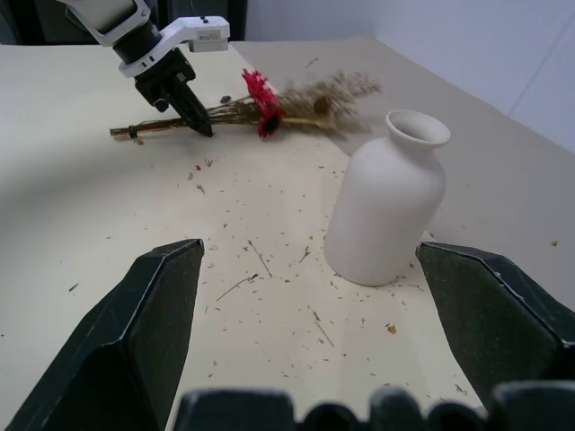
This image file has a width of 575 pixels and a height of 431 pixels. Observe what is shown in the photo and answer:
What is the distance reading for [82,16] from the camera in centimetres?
30.8

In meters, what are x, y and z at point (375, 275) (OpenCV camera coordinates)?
(0.080, 0.053, 0.308)

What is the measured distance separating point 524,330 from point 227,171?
0.369 meters

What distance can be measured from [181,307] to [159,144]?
37.7 cm

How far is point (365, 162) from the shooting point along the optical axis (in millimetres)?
263

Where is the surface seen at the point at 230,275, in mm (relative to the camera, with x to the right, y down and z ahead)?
(-45, 52, 304)

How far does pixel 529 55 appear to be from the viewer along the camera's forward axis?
0.578m

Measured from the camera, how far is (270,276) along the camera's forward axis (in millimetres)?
311

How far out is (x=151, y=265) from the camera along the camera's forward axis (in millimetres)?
74

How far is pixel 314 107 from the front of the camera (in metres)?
0.477

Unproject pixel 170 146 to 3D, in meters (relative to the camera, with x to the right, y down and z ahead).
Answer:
(-0.135, -0.081, 0.425)

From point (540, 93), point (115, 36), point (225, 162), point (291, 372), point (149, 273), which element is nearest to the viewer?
point (149, 273)

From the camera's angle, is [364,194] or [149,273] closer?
[149,273]

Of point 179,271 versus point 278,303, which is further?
point 278,303

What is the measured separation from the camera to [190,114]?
42.0cm

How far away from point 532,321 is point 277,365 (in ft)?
0.708

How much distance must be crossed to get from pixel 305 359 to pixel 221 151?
0.889 feet

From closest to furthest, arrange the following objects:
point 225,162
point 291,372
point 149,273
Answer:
point 149,273, point 291,372, point 225,162

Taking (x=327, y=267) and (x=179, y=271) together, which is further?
(x=327, y=267)

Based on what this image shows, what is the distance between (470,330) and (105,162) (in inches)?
15.46

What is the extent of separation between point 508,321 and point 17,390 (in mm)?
267

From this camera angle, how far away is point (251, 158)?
436mm

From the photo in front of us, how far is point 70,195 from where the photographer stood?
13.39 inches
